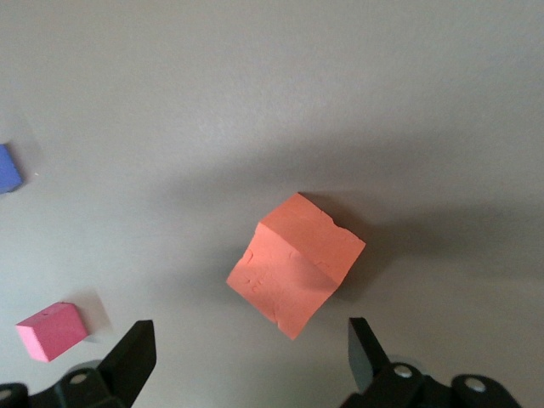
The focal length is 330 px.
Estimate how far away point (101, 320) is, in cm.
41.1
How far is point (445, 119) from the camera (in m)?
0.183
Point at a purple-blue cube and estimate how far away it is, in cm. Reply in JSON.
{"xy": [10, 178], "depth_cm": 36.3}
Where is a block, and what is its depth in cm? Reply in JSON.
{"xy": [299, 257], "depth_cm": 18.4}
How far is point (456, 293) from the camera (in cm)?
21.0
